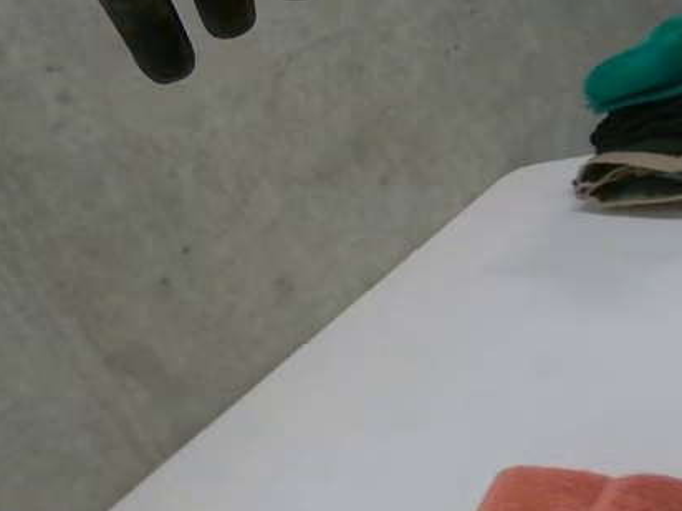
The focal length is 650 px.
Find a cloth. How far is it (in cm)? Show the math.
Location: (618, 177)
Endpoints: (648, 152), (648, 204)
Span in the image = 204 - 152 = 52 px
Physical span ≈ 5.1 cm
Depth = focal length * physical span / span in the image = 650 * 5.1 / 52 = 63.7 cm
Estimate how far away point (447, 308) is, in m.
0.67
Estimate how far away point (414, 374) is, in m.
0.58
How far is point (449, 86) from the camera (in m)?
0.96
